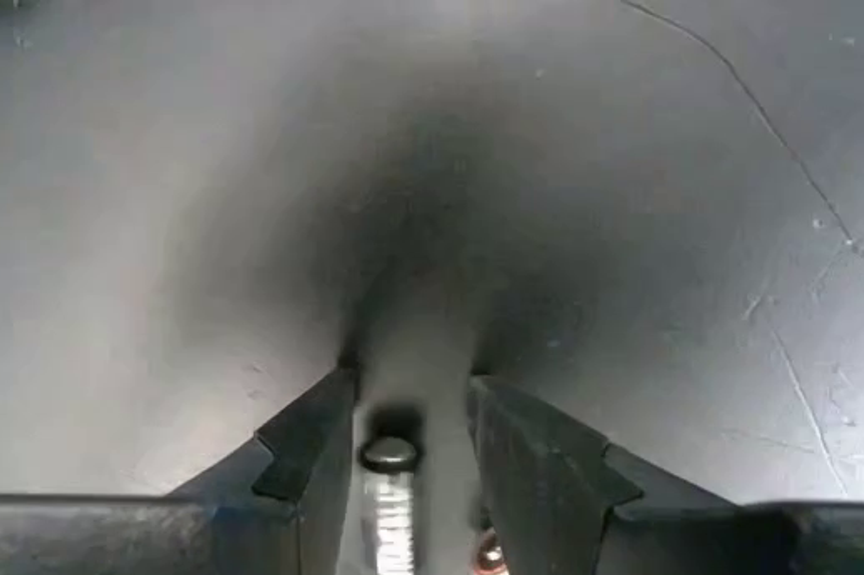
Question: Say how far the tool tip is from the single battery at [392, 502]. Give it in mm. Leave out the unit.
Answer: 22

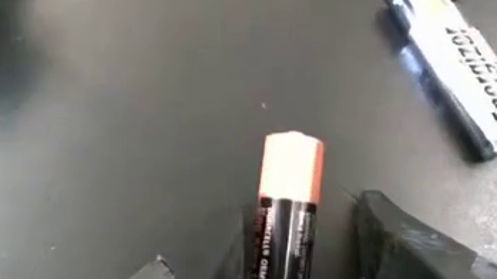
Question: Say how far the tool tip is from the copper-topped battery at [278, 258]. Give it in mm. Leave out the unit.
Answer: 18

